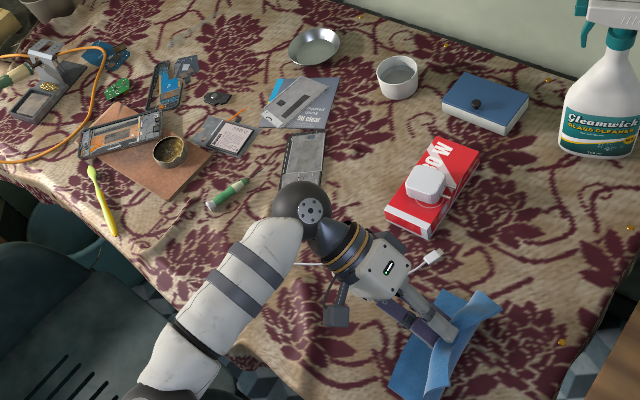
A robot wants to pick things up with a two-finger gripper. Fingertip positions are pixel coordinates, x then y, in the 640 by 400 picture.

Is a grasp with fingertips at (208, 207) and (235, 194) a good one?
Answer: No

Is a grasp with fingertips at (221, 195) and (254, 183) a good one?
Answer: No

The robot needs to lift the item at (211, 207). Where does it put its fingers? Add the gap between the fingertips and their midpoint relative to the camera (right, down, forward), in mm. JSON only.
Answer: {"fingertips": [[226, 182], [249, 197]], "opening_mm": 59, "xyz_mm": [-141, -18, 1015]}

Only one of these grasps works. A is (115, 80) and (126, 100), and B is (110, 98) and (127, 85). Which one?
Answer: A

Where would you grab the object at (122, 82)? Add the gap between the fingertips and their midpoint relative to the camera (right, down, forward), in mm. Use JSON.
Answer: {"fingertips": [[101, 104], [136, 79]], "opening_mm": 89, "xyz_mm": [-419, -225, 1233]}

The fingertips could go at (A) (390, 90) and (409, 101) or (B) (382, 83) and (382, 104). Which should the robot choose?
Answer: B

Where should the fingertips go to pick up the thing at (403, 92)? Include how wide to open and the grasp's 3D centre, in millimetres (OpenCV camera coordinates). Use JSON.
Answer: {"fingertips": [[376, 96], [425, 86]], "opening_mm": 87, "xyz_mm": [143, -192, 1048]}

